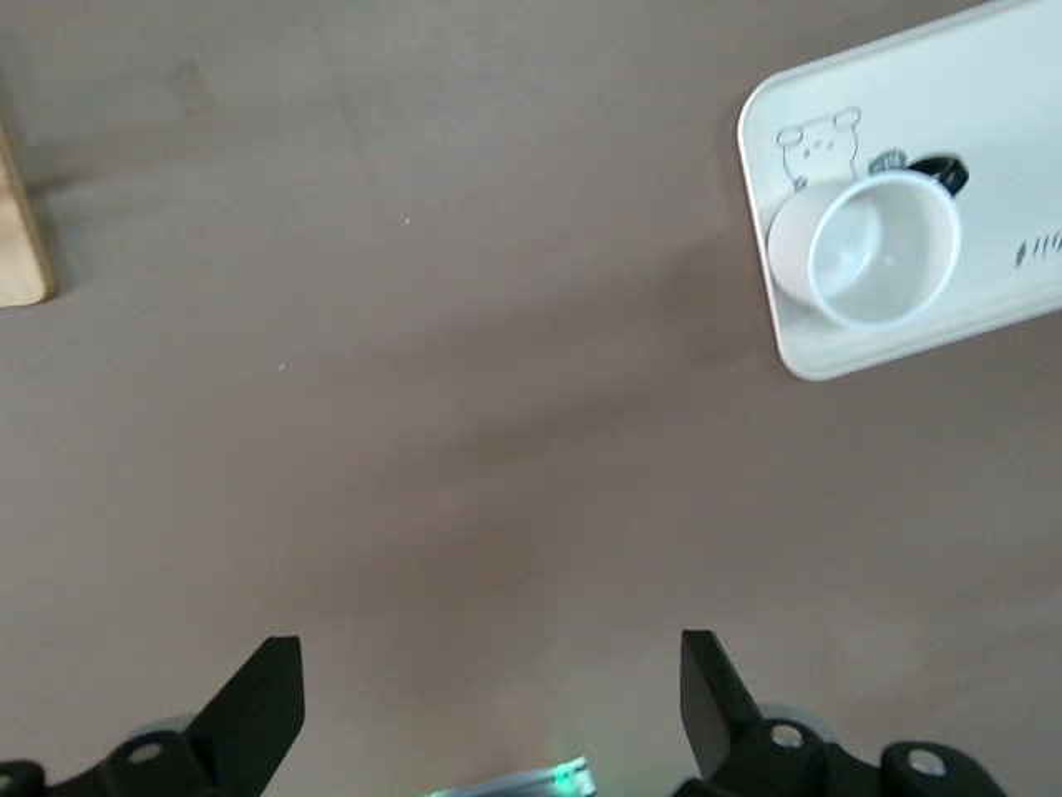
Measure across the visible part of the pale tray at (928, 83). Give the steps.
True size ≈ 22.7 cm
Edge pixels: (880, 41), (966, 337)
Apparent size = √((966 - 880)² + (337 - 41)²) = 308 px
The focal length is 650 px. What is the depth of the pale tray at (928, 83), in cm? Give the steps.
Depth = focal length × true size / apparent size = 650 × 22.7 / 308 = 47.9 cm
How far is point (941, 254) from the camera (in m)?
0.424
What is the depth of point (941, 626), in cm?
58.2
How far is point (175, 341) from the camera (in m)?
0.471
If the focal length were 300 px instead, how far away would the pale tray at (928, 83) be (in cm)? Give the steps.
Depth = focal length × true size / apparent size = 300 × 22.7 / 308 = 22.1 cm
